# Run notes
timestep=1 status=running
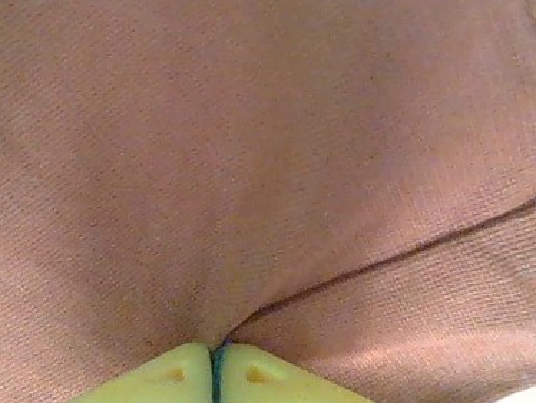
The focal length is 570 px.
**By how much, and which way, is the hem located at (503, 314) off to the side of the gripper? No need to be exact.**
Right: 4 cm

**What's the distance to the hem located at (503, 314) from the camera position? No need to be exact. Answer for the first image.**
Approx. 8 cm

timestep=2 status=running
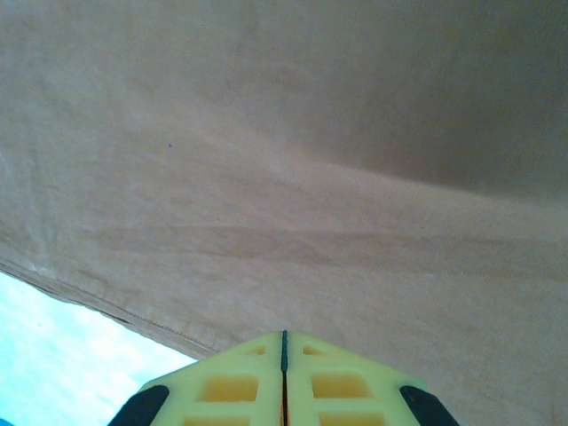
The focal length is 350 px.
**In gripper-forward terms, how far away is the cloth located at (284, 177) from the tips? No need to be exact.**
Approx. 8 cm

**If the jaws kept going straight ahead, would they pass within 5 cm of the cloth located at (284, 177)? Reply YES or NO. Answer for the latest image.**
YES

